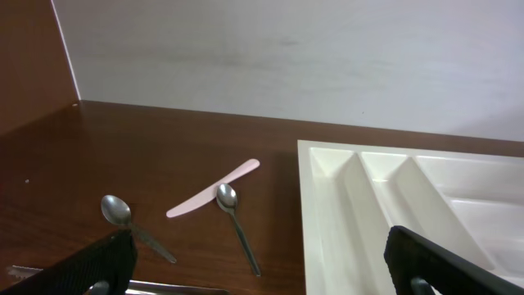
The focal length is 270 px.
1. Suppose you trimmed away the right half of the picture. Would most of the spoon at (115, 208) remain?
yes
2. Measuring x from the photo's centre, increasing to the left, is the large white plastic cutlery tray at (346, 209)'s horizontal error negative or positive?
negative
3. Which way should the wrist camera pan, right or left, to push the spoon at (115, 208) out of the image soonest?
right
